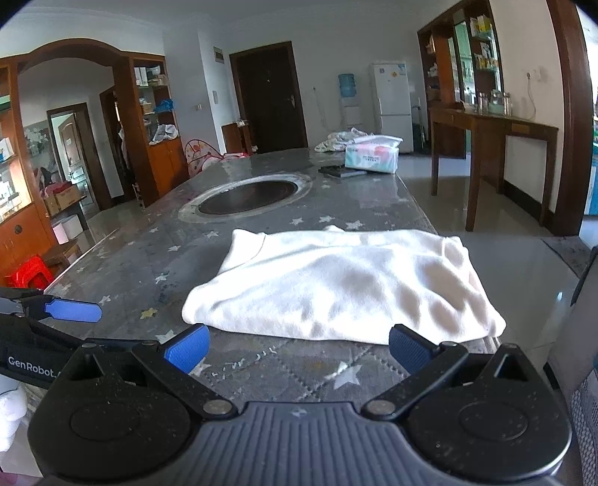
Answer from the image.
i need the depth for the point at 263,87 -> I'd estimate 3888 millimeters.
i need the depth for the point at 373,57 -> I'd estimate 3318 millimeters.
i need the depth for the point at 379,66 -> I'd estimate 3079 millimeters.
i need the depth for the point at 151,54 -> I'd estimate 2561 millimeters.
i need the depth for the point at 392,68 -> I'd estimate 3055 millimeters.
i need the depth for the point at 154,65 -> I'd estimate 2764 millimeters.
